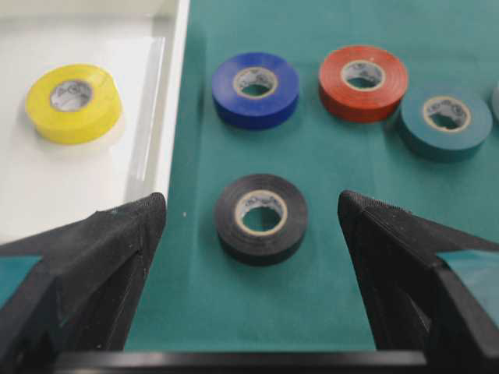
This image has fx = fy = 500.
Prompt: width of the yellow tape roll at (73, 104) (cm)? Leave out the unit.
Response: 7.1

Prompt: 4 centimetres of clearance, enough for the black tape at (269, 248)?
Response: no

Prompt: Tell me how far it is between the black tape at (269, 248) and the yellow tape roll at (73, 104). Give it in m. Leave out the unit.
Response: 0.216

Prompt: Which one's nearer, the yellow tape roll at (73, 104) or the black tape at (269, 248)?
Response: black tape

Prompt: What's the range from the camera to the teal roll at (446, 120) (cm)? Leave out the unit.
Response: 41.5

